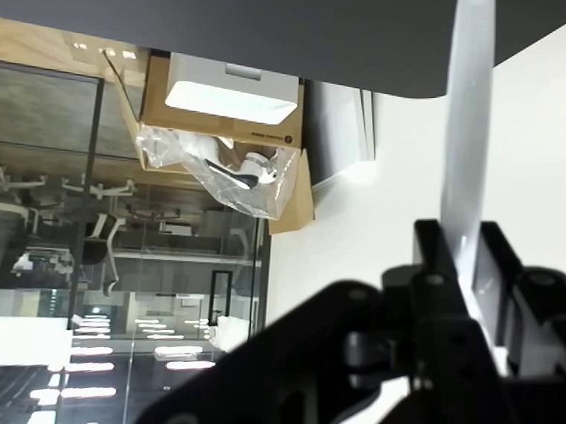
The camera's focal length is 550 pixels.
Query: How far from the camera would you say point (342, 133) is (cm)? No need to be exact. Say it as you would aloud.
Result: One hundred ninety-nine centimetres.
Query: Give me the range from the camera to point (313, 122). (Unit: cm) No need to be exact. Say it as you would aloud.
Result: Two hundred twenty-six centimetres.
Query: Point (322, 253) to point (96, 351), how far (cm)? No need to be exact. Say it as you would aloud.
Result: Three hundred six centimetres.
